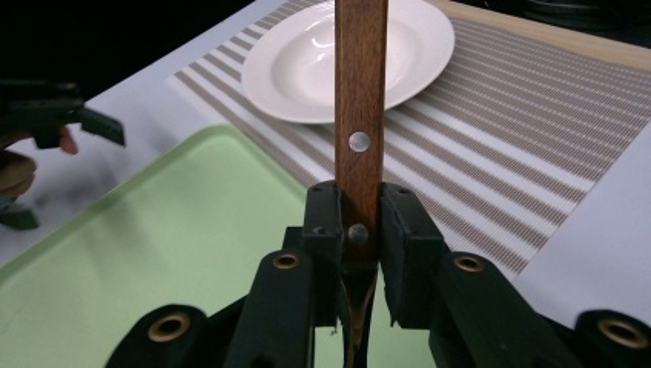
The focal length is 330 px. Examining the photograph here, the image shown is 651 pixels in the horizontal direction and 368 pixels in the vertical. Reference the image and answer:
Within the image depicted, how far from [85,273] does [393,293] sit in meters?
0.302

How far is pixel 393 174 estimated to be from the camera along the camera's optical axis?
273 mm

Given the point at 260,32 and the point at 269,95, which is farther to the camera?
the point at 260,32

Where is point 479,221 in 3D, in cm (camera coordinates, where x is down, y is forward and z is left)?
(2.7, 23.4, -10.9)

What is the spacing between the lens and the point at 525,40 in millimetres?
332

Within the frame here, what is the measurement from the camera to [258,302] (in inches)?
2.14

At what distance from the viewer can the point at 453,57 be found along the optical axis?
0.341 metres

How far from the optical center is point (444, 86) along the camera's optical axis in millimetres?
319

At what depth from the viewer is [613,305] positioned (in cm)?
18.8

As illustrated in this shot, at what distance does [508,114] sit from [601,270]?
0.140 m

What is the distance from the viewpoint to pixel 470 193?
24.8 cm

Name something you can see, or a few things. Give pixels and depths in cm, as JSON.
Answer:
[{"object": "plate", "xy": [307, 62], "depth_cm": 37.3}]

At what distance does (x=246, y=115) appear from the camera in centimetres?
35.9

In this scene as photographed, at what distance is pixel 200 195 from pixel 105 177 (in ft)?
0.433

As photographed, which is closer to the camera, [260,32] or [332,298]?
[332,298]

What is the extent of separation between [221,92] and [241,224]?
0.194 meters

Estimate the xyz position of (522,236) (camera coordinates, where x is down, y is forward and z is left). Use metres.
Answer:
(0.035, 0.221, -0.132)

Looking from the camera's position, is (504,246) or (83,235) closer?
(504,246)
